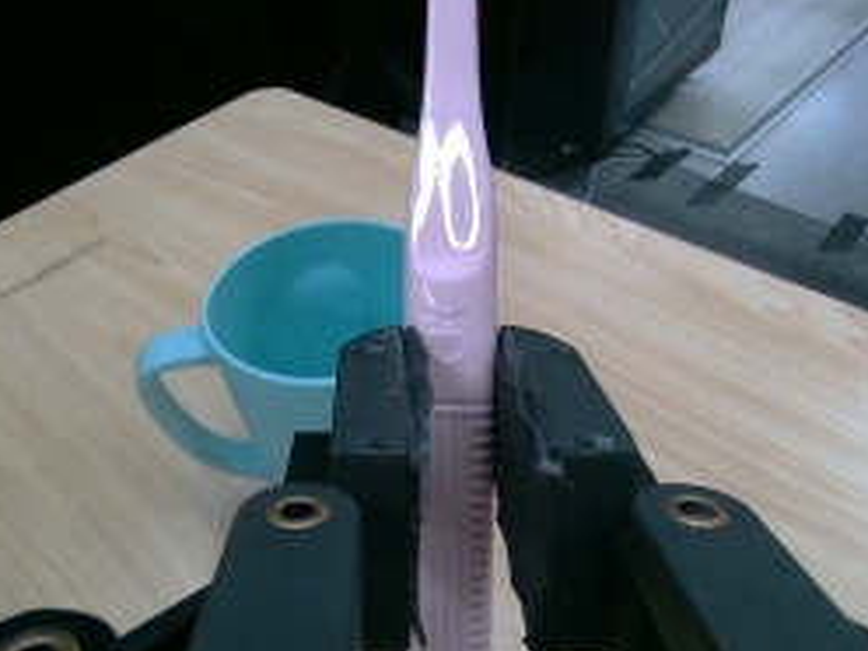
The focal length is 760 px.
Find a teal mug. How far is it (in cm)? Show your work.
Pixel: (306, 292)
Opposite edges: (178, 444), (393, 229)
Apparent size = √((393 - 178)² + (444 - 229)²) = 304 px
Physical size ≈ 11.6 cm
Distance from the camera = focal length × physical size / apparent size = 760 × 11.6 / 304 = 29.0 cm
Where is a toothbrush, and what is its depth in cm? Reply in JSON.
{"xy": [449, 204], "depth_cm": 9.4}
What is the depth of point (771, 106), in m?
1.778
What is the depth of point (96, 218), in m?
0.488
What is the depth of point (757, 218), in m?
1.489
